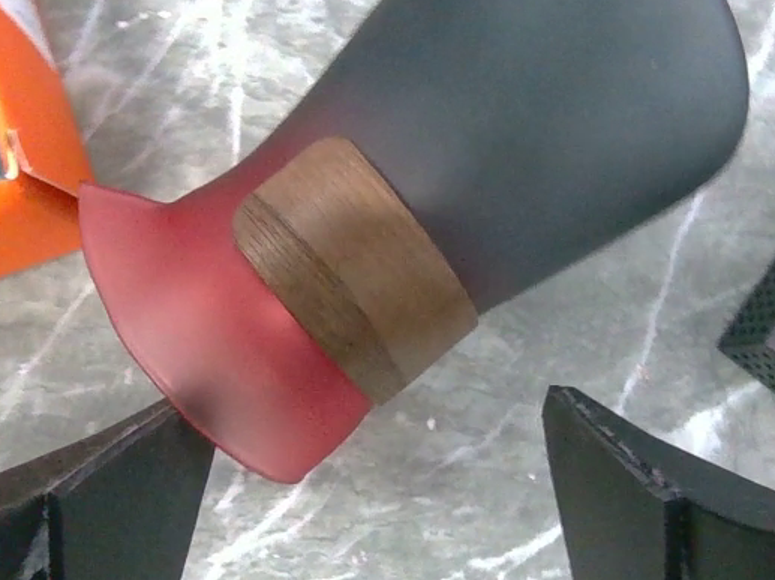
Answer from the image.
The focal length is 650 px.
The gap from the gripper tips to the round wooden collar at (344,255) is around 4 cm.
